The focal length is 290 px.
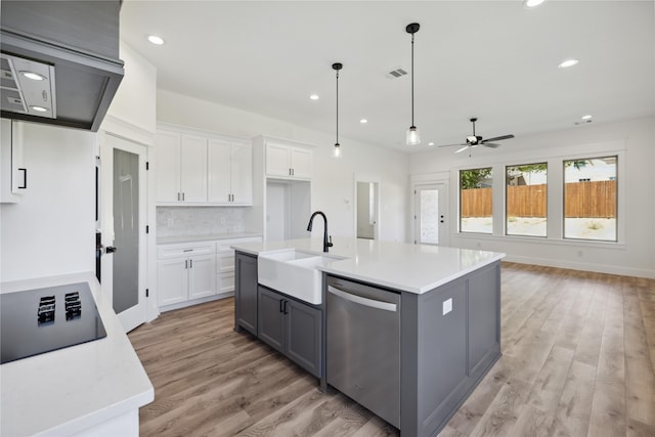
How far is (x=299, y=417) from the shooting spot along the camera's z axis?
183 centimetres

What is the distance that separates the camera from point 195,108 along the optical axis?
173 inches

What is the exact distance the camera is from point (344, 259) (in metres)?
2.28

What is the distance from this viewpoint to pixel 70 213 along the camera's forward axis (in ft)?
6.14

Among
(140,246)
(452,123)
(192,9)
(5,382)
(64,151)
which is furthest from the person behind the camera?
(452,123)

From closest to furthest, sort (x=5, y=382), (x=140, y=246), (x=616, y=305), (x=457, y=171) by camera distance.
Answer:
1. (x=5, y=382)
2. (x=140, y=246)
3. (x=616, y=305)
4. (x=457, y=171)

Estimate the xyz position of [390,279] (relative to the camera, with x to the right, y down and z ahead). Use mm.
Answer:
(356, 347, 1642)

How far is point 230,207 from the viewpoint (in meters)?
4.76

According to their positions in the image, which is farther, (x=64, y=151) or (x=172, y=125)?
(x=172, y=125)

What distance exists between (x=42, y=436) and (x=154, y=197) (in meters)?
3.29

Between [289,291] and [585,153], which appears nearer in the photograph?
[289,291]

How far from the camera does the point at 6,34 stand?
679mm

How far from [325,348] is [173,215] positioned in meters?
3.25

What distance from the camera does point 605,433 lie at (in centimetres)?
171

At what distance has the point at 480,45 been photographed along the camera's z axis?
2.95 metres

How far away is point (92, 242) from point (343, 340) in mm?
1793

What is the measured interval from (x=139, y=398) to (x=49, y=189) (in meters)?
1.83

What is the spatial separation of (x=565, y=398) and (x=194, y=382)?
2.66 meters

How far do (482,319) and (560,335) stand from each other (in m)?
1.47

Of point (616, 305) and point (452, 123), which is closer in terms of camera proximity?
point (616, 305)

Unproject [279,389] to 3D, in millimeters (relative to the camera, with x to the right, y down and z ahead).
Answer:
(-346, 1244, 2115)

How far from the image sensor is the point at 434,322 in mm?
1652

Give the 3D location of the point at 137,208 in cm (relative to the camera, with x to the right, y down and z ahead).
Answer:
(-209, -11, 320)
